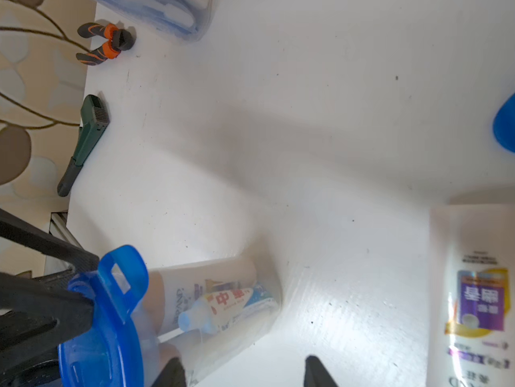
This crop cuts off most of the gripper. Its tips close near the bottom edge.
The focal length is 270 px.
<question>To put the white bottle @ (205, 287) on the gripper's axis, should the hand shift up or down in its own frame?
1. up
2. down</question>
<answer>2.</answer>
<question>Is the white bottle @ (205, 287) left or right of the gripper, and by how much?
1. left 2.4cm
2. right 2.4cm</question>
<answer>1.</answer>
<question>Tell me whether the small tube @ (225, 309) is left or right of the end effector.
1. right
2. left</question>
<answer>2.</answer>
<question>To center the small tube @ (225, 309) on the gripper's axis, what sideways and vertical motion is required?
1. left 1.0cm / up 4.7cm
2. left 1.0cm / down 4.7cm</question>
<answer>2.</answer>
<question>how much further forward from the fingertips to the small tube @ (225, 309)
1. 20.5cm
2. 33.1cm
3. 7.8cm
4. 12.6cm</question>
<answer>3.</answer>
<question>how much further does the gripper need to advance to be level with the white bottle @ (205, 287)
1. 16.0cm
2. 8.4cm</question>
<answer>2.</answer>
